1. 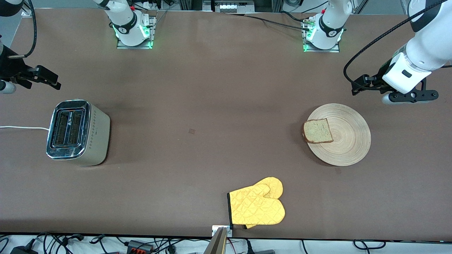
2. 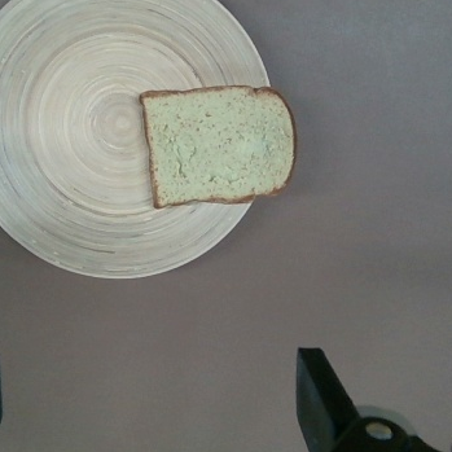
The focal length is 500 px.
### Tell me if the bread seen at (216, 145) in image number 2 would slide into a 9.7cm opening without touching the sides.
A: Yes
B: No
B

